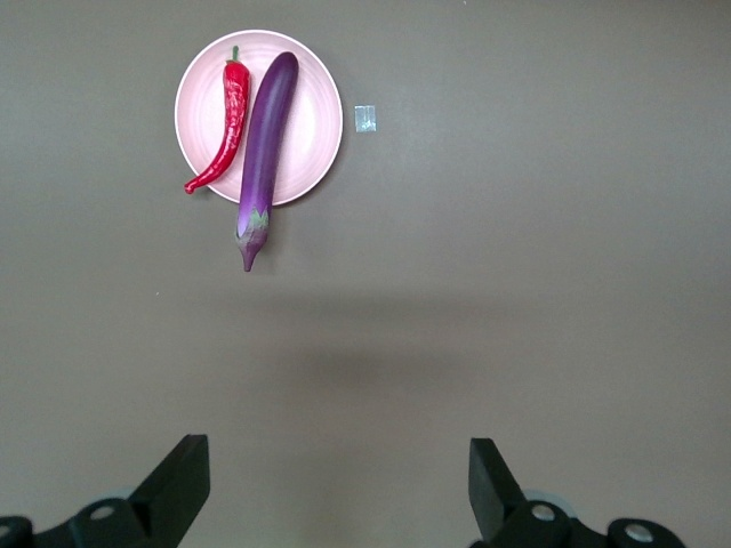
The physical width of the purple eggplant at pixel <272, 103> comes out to 35 millimeters.
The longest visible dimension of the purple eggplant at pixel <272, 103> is 236 millimeters.
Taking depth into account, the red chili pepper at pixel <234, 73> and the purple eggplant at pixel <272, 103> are 61 millimeters apart.
